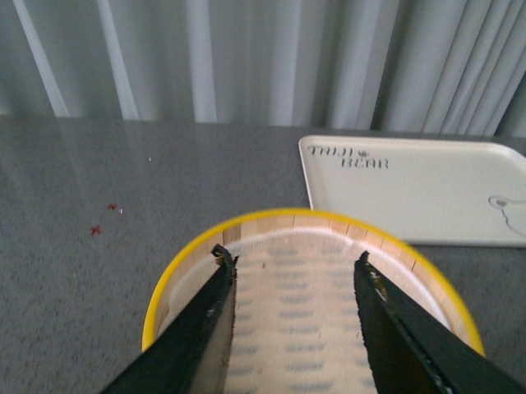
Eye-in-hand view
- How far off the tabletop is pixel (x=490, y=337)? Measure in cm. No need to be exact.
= 0
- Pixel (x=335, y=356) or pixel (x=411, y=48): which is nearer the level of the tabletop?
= pixel (x=335, y=356)
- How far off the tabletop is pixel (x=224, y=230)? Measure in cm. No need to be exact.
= 6
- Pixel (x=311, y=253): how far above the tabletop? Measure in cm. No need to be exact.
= 3
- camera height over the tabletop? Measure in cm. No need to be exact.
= 25
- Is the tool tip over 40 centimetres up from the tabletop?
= No
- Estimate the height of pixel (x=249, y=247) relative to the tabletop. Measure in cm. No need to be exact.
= 3
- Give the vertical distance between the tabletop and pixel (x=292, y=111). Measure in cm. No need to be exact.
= 4
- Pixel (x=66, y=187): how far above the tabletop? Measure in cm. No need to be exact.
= 0
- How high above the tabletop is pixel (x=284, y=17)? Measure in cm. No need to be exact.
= 20
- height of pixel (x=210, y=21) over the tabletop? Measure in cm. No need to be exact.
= 19
